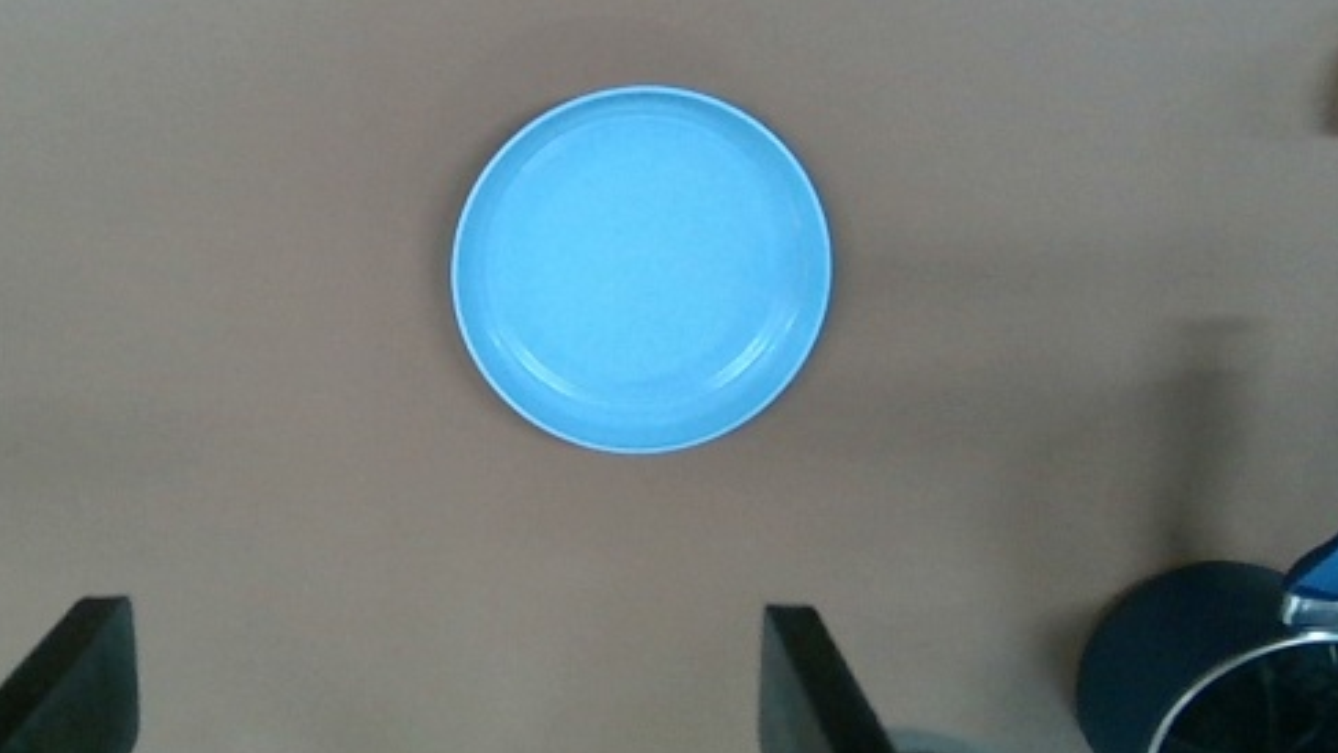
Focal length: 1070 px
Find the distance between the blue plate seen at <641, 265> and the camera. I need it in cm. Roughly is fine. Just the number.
58
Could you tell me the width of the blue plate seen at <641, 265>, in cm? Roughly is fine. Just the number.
20
